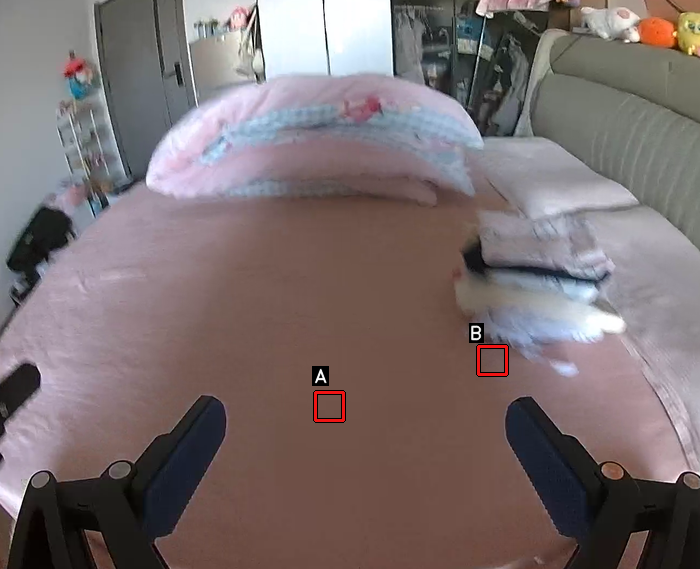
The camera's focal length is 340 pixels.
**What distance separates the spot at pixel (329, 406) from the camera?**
16.2 inches.

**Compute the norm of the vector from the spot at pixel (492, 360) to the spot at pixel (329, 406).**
9.3 inches.

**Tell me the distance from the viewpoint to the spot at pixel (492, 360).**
17.3 inches.

